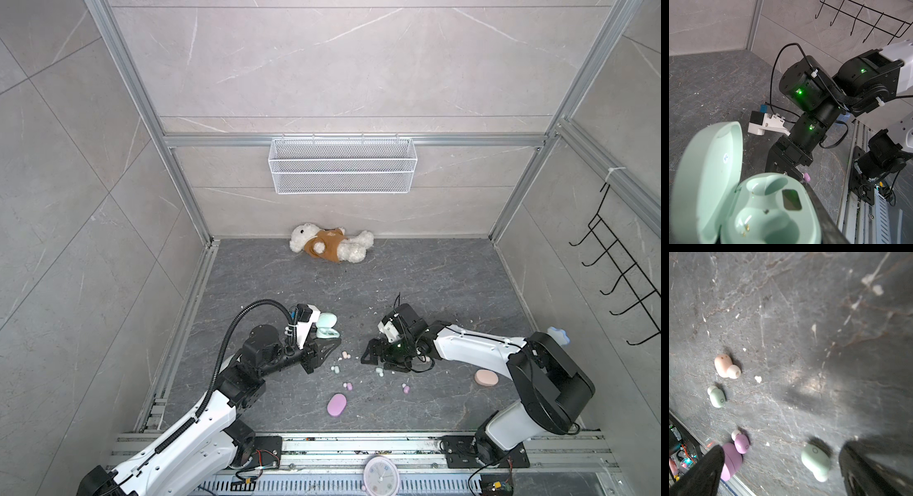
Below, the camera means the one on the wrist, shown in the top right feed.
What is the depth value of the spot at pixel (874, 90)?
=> 21.2 centimeters
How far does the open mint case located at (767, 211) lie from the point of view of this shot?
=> 6.1 centimeters
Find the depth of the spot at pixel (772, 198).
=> 6.7 centimeters
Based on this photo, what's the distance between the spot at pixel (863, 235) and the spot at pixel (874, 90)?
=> 31.5 centimeters
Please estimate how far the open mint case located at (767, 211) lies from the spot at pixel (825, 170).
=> 38.7 centimeters
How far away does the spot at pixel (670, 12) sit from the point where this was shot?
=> 39.5 centimeters
